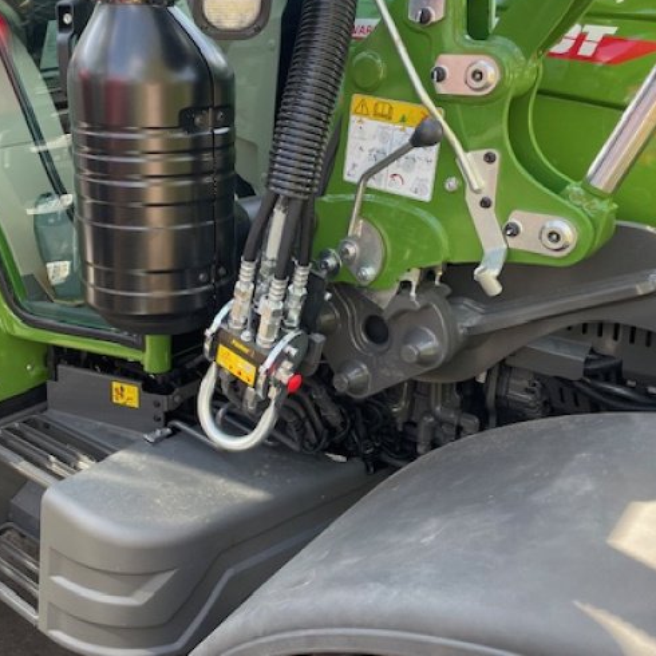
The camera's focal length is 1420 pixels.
Question: What is the maximum extent of the silver metal fitting at (x=242, y=297)? A rough figure will do. Reply in plain English.
Answer: Taking its longest dimension, the silver metal fitting at (x=242, y=297) measures about 0.1 m.

Question: How about the silver metal fitting at (x=242, y=297), does it exceed 0.013 m across? Answer yes or no.
Answer: Yes.

Question: Actual length of the control lever at (x=415, y=141), please. A rough figure will do. Reply in plain English.
Answer: Based on the photo, the length of the control lever at (x=415, y=141) is estimated at 0.2 m.

Question: Tell which is farther away: the silver metal fitting at (x=242, y=297) or the tractor step at (x=42, y=449). Reply in plain English.
Answer: Seen from the camera, of the silver metal fitting at (x=242, y=297) and the tractor step at (x=42, y=449) the further one is the tractor step.

